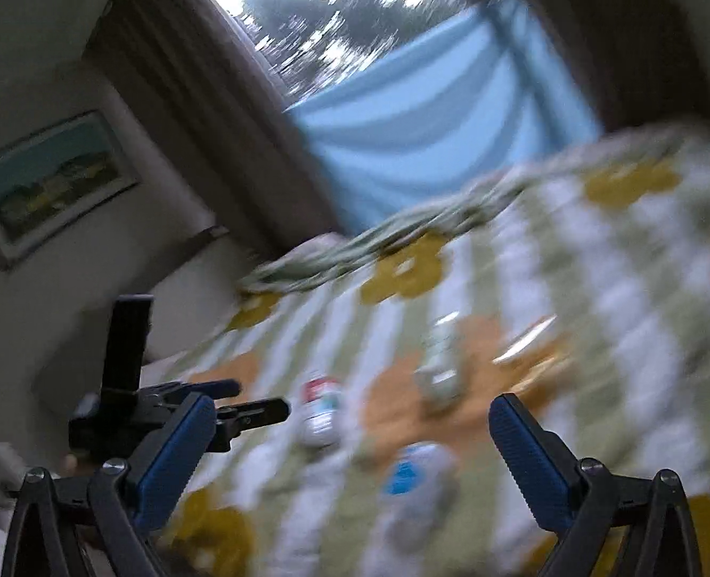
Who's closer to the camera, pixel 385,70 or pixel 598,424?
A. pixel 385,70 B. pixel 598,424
B
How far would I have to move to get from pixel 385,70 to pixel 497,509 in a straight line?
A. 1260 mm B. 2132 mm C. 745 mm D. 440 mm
A
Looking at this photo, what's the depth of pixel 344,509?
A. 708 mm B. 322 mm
B
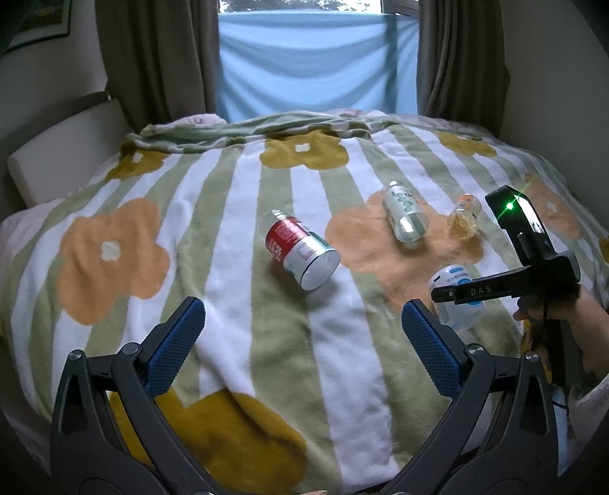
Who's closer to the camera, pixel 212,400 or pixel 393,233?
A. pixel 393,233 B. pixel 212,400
B
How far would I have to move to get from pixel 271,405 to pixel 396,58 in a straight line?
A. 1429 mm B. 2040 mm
A
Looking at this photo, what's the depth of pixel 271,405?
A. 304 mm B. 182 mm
B
